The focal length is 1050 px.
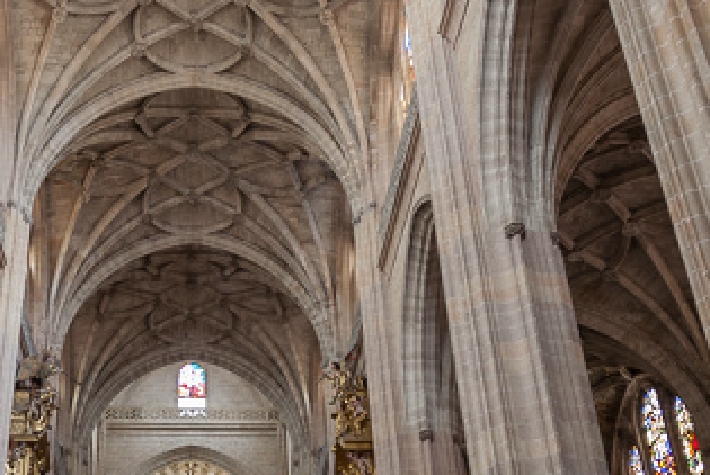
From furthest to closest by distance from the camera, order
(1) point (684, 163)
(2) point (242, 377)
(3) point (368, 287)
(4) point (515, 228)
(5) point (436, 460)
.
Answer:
(2) point (242, 377)
(3) point (368, 287)
(5) point (436, 460)
(4) point (515, 228)
(1) point (684, 163)

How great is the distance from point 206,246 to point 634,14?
71.1 feet

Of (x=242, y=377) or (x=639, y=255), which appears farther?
(x=242, y=377)

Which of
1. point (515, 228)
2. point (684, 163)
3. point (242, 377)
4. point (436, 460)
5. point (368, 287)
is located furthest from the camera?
point (242, 377)

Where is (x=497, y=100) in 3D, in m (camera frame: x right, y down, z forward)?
(1.74, -1.71, 13.87)

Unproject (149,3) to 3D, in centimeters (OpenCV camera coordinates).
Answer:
(-438, -499, 2238)

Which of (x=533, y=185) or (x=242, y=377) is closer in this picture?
(x=533, y=185)

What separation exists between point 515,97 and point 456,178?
1217 millimetres

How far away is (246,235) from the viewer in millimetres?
28493

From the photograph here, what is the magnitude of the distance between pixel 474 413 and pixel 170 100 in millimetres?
14898

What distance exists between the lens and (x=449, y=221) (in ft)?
45.0

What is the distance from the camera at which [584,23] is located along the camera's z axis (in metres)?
14.4

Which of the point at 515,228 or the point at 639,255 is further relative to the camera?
the point at 639,255

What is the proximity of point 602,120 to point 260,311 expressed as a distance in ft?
58.4

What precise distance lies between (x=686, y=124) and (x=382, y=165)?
47.6ft

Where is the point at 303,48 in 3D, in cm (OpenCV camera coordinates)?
(-115, -403, 2293)

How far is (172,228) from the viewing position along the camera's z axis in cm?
2810

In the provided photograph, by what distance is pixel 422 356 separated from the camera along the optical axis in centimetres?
1873

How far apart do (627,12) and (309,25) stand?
15.5 metres

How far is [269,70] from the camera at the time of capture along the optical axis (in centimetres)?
2355

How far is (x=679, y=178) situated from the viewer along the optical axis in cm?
715

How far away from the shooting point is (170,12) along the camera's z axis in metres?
22.6

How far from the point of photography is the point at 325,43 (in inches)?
905
